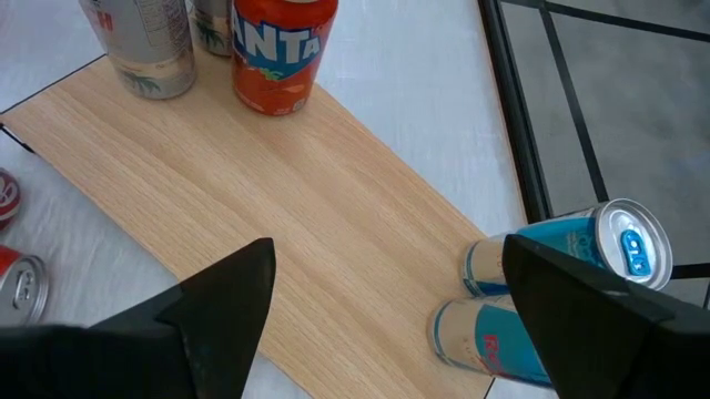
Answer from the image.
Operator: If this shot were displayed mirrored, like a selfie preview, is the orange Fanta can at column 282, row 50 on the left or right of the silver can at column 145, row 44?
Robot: left
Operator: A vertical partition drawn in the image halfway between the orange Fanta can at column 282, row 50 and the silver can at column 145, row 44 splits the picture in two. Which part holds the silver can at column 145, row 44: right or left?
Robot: left
